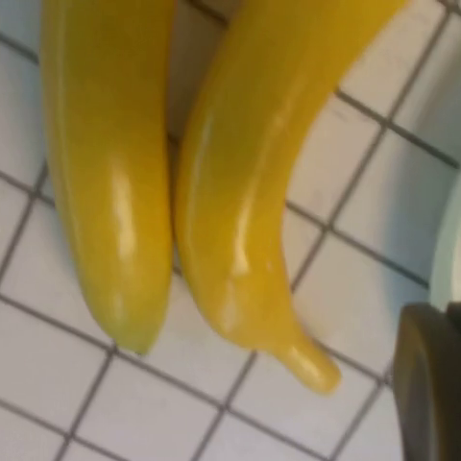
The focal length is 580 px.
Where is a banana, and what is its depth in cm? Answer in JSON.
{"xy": [103, 47], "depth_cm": 16.1}
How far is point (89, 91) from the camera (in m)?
0.17
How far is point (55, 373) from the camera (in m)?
0.24
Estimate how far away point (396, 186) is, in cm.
22.0
